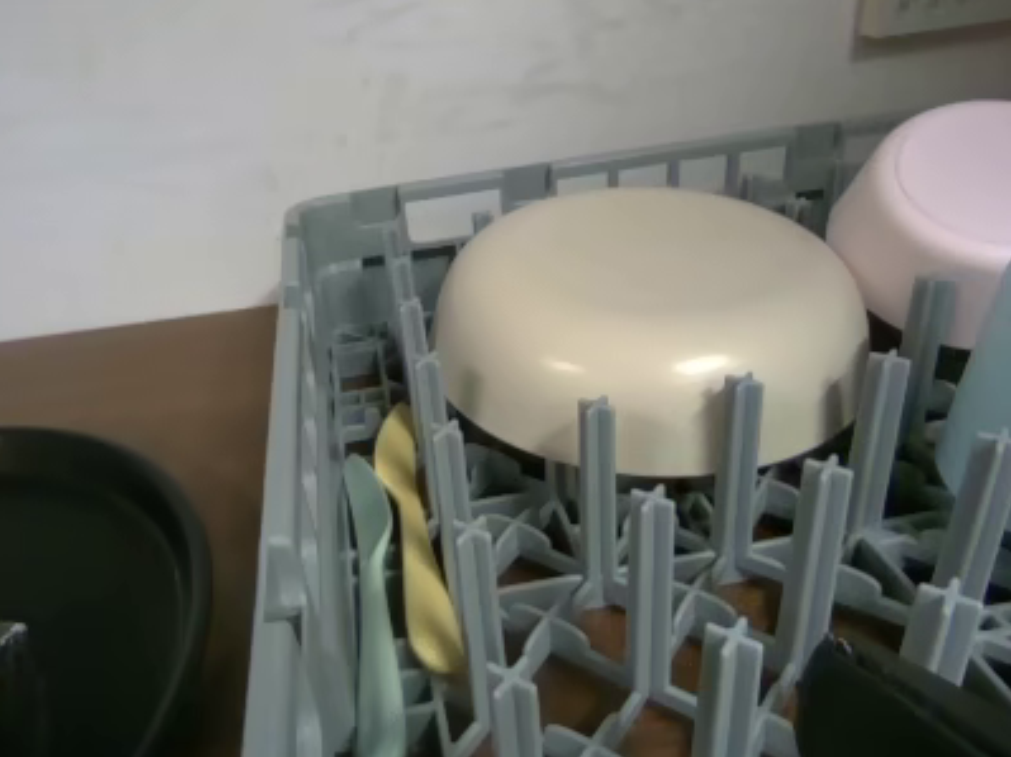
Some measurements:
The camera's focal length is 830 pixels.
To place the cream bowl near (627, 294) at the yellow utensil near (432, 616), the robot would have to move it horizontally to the left in the image.
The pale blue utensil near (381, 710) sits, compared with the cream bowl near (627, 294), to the left in the photo.
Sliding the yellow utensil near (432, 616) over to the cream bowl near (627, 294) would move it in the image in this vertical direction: up.
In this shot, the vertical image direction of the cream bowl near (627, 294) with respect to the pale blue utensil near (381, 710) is up.
